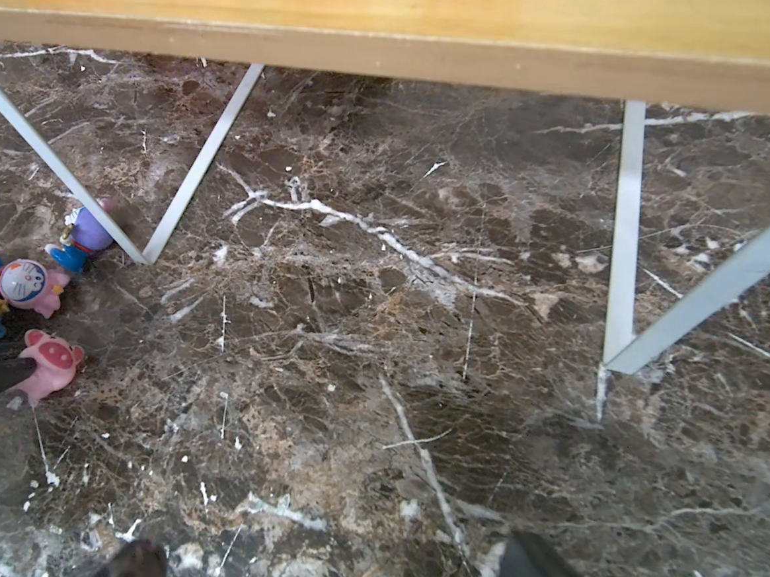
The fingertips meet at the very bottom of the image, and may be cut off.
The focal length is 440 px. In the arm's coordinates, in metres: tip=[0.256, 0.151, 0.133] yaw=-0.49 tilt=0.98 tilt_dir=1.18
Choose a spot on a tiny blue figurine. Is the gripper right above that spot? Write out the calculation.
Tiny blue figurine: at (86, 237)
Spot straight below the gripper: (376, 565)
Offset right in the picture ≈ -0.180 m
Offset up in the picture ≈ 0.175 m
Picture right, in the arm's axes = (cos(yaw), sin(yaw)) = (cos(-0.49), sin(-0.49)) = (0.882, -0.471)
Picture up, in the arm's axes = (-sin(yaw), cos(yaw)) = (0.471, 0.882)
Move = offset right × picture right + offset up × picture up = -0.180 × (0.882, -0.471) + 0.175 × (0.471, 0.882) = (-0.076, 0.239) m
Goal = tip + move = (0.256, 0.151) + (-0.076, 0.239) = (0.180, 0.390) m
Distance to move = √((-0.076)² + 0.239²) = 0.251 m
Lined up (within 0.02 m)? 0.251 ≥ 0.02, so no
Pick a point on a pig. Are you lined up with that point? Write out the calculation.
Pig: at (55, 355)
Spot straight below the gripper: (376, 565)
Offset right in the picture ≈ -0.175 m
Offset up in the picture ≈ 0.096 m
Picture right, in the arm's axes = (cos(yaw), sin(yaw)) = (cos(-0.49), sin(-0.49)) = (0.882, -0.471)
Picture up, in the arm's axes = (-sin(yaw), cos(yaw)) = (0.471, 0.882)
Move = offset right × picture right + offset up × picture up = -0.175 × (0.882, -0.471) + 0.096 × (0.471, 0.882) = (-0.109, 0.167) m
Goal = tip + move = (0.256, 0.151) + (-0.109, 0.167) = (0.147, 0.318) m
Distance to move = √((-0.109)² + 0.167²) = 0.199 m
Lined up (within 0.02 m)? 0.199 ≥ 0.02, so no
